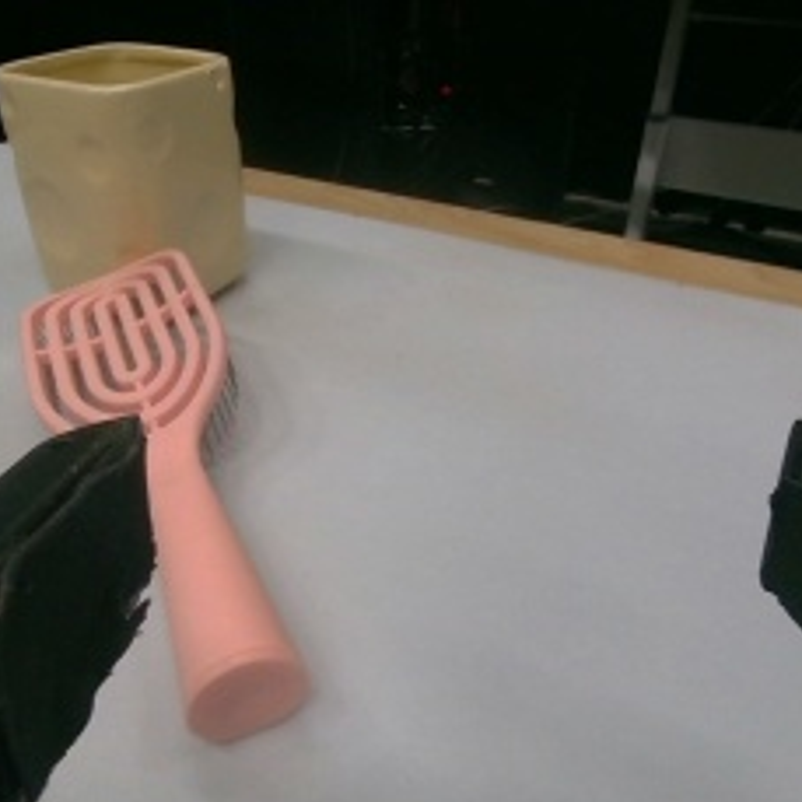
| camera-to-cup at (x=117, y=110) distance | 30.1cm |
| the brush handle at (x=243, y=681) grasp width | 2.6cm |
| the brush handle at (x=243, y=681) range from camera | 18.1cm |
